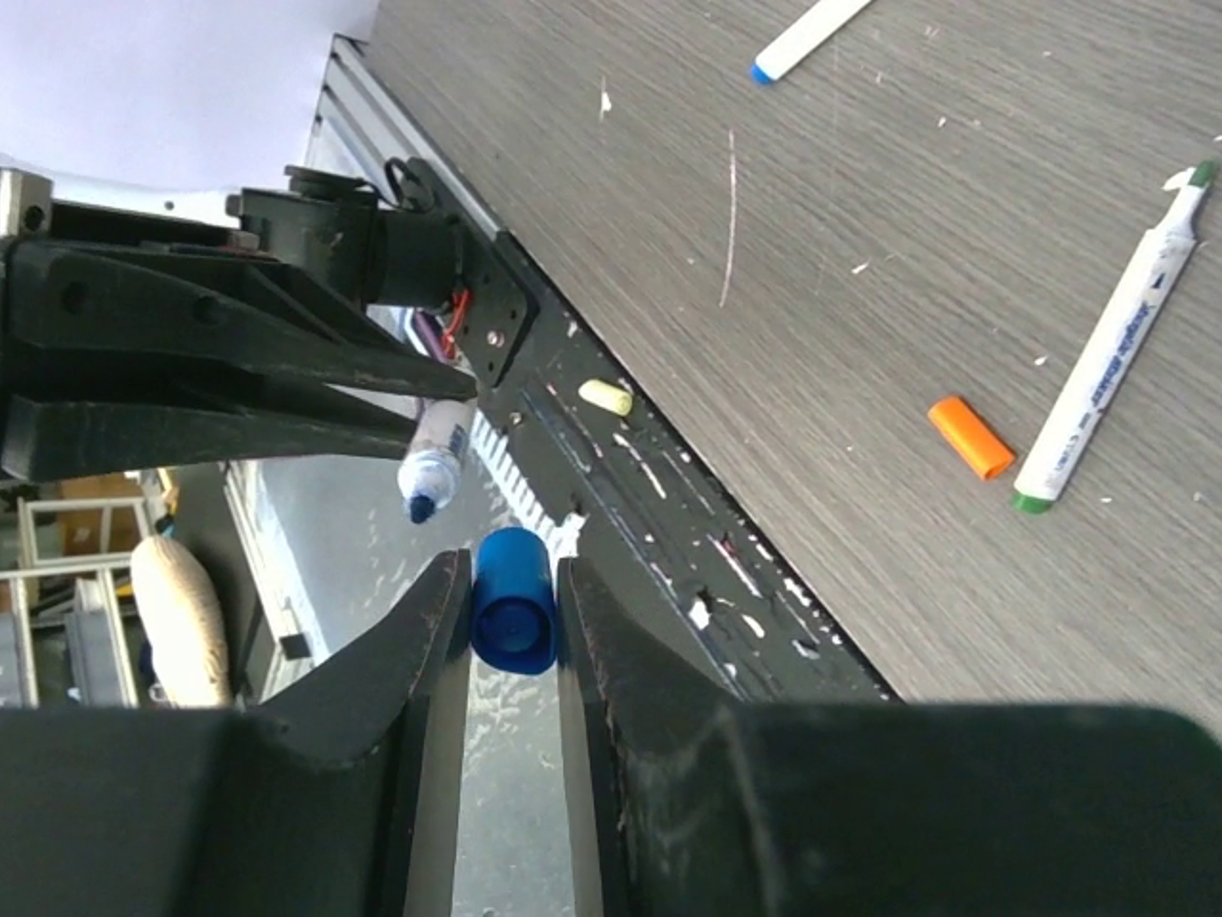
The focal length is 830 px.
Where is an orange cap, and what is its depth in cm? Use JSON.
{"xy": [951, 415], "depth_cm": 29.0}
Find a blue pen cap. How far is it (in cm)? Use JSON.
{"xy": [512, 591], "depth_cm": 13.1}
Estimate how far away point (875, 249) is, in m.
0.319
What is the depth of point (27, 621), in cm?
374.9
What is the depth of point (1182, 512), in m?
0.242
